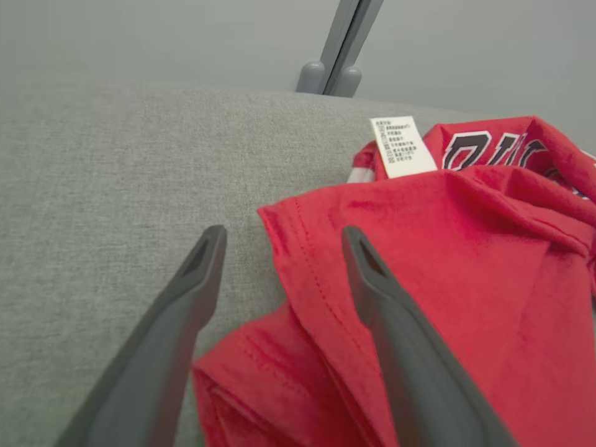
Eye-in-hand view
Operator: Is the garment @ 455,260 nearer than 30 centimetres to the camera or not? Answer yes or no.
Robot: Yes.
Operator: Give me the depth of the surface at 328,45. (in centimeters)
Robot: It's 48.1 centimetres away.
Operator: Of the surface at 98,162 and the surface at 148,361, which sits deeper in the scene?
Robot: The surface at 98,162 is the more distant one.
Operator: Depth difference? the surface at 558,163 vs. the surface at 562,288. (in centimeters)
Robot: I'd say 3.7 centimetres.
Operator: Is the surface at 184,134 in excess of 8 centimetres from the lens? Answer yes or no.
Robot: Yes.
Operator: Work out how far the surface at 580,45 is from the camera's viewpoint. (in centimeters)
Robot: The surface at 580,45 sits about 53.2 centimetres away.
